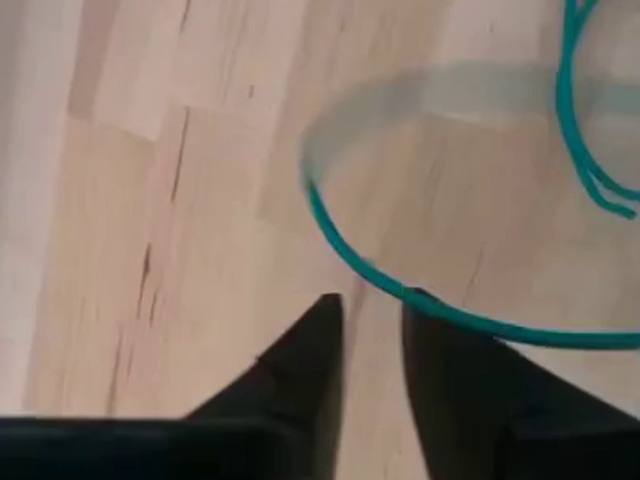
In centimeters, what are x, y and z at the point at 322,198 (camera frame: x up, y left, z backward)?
(1.3, -0.1, -16.1)

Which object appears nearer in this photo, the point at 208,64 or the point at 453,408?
the point at 453,408

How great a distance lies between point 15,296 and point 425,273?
0.170m

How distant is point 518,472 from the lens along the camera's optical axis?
58mm

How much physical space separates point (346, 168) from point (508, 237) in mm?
50

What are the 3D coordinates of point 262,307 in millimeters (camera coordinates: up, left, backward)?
(-22, 19, -175)

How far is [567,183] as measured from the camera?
0.444ft

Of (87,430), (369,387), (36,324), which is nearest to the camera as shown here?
(87,430)

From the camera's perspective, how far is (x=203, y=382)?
0.619 feet

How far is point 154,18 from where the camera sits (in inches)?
6.89

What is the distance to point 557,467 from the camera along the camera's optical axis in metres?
0.050

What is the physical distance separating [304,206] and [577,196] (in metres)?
0.077

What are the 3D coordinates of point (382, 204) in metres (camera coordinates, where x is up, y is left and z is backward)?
(0.010, -0.018, -0.155)

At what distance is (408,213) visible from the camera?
15.2 cm

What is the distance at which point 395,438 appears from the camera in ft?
0.537

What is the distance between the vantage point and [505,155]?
0.140 meters

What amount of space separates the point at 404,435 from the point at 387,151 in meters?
0.086

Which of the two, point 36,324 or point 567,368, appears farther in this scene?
point 36,324

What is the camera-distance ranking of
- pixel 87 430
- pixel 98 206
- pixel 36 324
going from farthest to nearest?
pixel 36 324, pixel 98 206, pixel 87 430

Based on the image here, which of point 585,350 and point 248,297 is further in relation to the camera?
point 248,297

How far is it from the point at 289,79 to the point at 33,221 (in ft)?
0.400

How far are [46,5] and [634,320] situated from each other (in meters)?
0.218

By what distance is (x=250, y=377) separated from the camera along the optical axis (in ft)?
0.225
